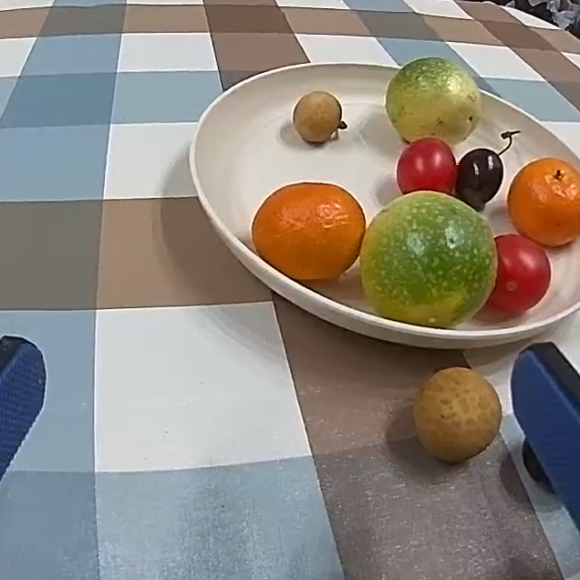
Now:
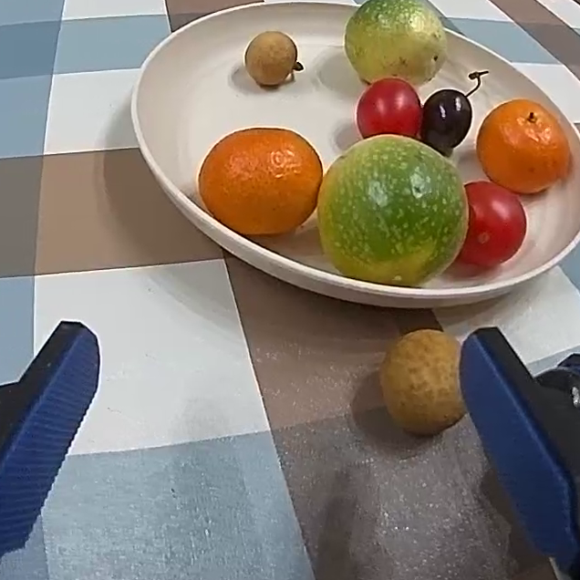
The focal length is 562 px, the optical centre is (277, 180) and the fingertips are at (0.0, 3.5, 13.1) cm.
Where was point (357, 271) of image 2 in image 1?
[395, 313]
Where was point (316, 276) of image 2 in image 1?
[358, 317]
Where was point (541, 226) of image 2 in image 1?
[565, 275]
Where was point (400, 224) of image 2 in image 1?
[435, 271]
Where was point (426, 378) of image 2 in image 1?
[456, 409]
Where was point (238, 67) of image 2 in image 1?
[286, 124]
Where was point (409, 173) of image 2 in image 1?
[445, 226]
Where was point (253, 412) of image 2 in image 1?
[296, 438]
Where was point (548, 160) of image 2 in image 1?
[573, 214]
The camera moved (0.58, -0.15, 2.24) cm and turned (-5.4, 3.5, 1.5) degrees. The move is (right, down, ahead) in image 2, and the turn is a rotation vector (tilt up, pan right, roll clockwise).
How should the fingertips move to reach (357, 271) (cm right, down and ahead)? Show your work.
In image 1: (395, 313)
Lens distortion: too large to triangulate
Depth ≈ 20.4 cm
Right of the camera = (x - centre x) * depth / focal length = (357 - 277) * 20.4 / 562 = 2.9 cm
Down from the camera = (y - centre y) * depth / focal length = (271 - 180) * 20.4 / 562 = 3.3 cm
Offset = (right, down, depth) - fingertips = (2.9, 3.3, 20.4) - (0.0, 3.5, 13.1) = (2.9, -0.2, 7.3) cm
Between the fingers? no
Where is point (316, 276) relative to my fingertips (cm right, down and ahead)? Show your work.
In image 1: (358, 317)
Lens distortion: too large to triangulate
Depth ≈ 19.5 cm
Right of the camera = (x - centre x) * depth / focal length = (316 - 277) * 19.5 / 562 = 1.4 cm
Down from the camera = (y - centre y) * depth / focal length = (276 - 180) * 19.5 / 562 = 3.3 cm
Offset = (right, down, depth) - fingertips = (1.4, 3.3, 19.5) - (0.0, 3.5, 13.1) = (1.4, -0.2, 6.4) cm
Between the fingers? no
